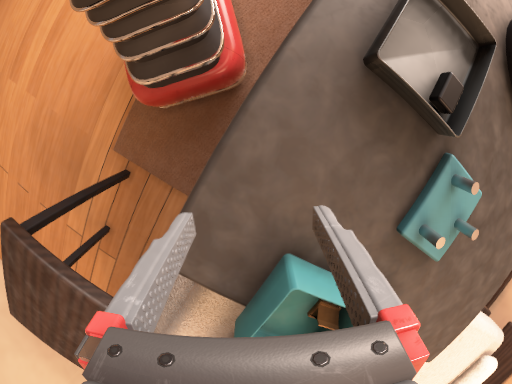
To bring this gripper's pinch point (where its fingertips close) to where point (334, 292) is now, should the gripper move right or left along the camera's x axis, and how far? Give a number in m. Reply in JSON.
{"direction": "right", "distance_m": 0.115}

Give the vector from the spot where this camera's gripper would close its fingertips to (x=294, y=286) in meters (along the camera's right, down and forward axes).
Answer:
(0.050, 0.099, 0.127)

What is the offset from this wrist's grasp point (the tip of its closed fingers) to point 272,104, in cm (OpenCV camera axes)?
(2.4, -13.5, 14.6)

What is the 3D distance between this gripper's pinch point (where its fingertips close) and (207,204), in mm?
198

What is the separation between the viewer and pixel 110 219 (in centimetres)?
118.4

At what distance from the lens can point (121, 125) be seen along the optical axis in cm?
104.3

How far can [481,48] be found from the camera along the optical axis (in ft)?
0.848

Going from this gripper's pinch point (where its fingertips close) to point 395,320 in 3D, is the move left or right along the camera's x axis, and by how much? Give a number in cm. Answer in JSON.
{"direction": "right", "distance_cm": 4.6}

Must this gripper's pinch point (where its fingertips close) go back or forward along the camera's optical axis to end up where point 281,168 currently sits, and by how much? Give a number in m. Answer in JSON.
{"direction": "forward", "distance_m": 0.171}

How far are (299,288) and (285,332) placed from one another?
0.204 meters

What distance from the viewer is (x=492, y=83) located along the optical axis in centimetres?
28.7

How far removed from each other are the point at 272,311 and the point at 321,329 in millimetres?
187

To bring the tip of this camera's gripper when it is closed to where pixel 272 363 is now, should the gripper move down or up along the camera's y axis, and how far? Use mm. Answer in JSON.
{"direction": "down", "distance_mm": 20}

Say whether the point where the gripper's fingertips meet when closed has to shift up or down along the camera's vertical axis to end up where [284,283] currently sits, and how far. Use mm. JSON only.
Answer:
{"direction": "down", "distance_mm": 103}

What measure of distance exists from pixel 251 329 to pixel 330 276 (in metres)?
0.148

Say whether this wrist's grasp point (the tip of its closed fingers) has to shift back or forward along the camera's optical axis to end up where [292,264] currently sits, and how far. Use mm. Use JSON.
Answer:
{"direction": "forward", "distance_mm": 176}

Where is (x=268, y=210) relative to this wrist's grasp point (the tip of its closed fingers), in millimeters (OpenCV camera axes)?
(20, 7, 189)

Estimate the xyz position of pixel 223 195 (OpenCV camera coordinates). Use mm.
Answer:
(-46, 5, 349)

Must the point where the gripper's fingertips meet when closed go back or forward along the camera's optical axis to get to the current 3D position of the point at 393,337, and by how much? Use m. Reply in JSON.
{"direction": "back", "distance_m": 0.118}

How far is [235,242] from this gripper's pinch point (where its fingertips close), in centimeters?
21.4
